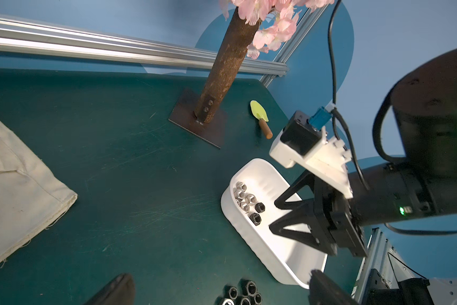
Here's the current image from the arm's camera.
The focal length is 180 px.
For the next grasp on the plate located at (187,110), shift left or shift right?
Answer: Left, no doubt.
Gripper frame: the plate located at (187,110)'s up/down offset from the tool axis?
Answer: 1.5 cm up relative to the gripper axis.
Is it the beige work glove located at (10,179) or the loose nuts located at (242,302) that's closer to the gripper fingers?
Answer: My pick is the loose nuts.
How far past the fingertips, in the pointing direction, is the plate located at (187,110)?
Answer: 38.5 cm more.
